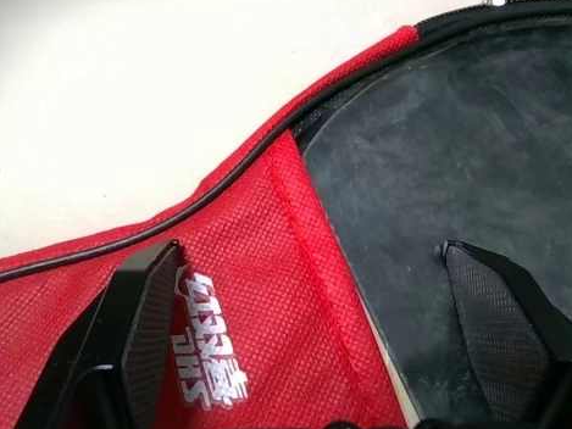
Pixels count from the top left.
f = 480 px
Going straight from the ping-pong paddle at (517,143) to the spot at (105,319) covers 12.3cm.
Going straight from the spot at (234,418) to the spot at (539,146) covers 11.6cm.
The Euclidean distance from the spot at (349,318) to the spot at (451,157) measures 5.8cm.
The picture puts the ping-pong paddle at (517,143) at a depth of 14.3cm.
From the look of it, the spot at (539,146) is 14.1cm from the camera.
The picture puts the spot at (451,157) at a depth of 14.3cm.
The spot at (415,396) has a depth from the camera of 12.4cm.
